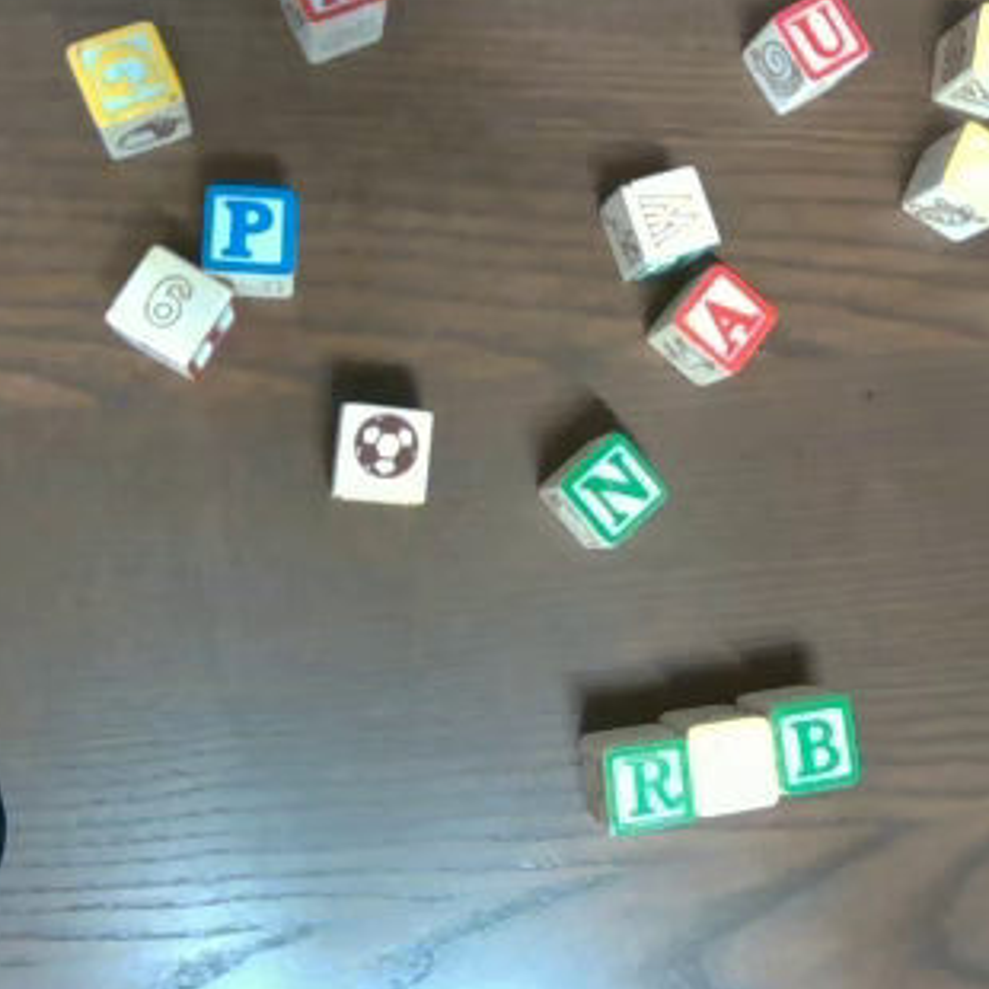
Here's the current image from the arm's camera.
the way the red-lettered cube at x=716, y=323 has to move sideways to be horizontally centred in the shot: left.
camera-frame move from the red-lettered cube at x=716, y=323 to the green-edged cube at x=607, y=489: 4.0 centimeters left, 5.8 centimeters down and 1.3 centimeters back
